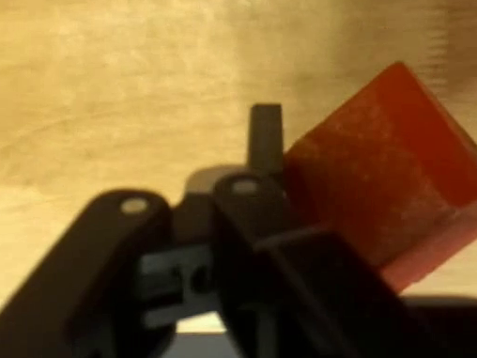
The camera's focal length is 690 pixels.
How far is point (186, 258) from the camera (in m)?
0.113
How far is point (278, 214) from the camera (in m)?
0.114
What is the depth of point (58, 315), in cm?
8.9
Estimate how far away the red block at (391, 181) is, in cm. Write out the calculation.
True span ≈ 3.8 cm
Endpoints: (334, 112), (452, 256)
Span in the image = √((452 - 334)² + (256 - 112)²) = 186 px
Depth = focal length · true span / span in the image = 690 · 3.8 / 186 = 14.1 cm
